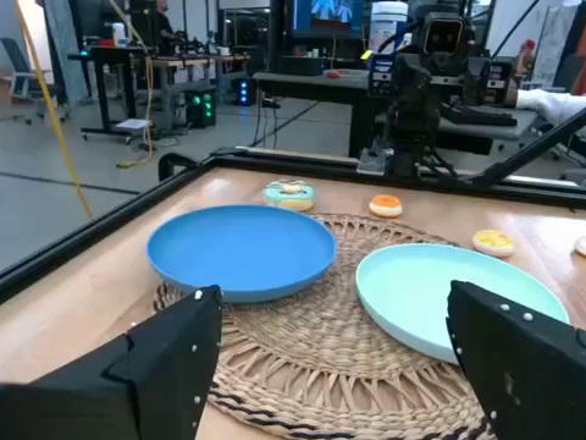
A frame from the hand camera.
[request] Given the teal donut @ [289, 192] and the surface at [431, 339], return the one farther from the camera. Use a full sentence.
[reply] Seen from the camera, of the teal donut @ [289, 192] and the surface at [431, 339] the further one is the teal donut @ [289, 192].
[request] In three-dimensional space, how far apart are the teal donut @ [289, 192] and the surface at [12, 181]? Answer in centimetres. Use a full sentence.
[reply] Taking depth into account, the teal donut @ [289, 192] and the surface at [12, 181] are 329.5 cm apart.
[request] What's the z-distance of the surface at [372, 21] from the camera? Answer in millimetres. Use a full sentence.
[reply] The surface at [372, 21] appears at a camera distance of 1183 mm.
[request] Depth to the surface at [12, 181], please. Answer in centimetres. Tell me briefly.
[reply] The surface at [12, 181] is at a depth of 305.7 cm.
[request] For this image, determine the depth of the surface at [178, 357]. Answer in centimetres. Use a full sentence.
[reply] The camera is separated from the surface at [178, 357] by 7.5 cm.
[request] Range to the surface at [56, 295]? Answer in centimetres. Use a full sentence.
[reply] The z-distance from the camera to the surface at [56, 295] is 37.6 cm.
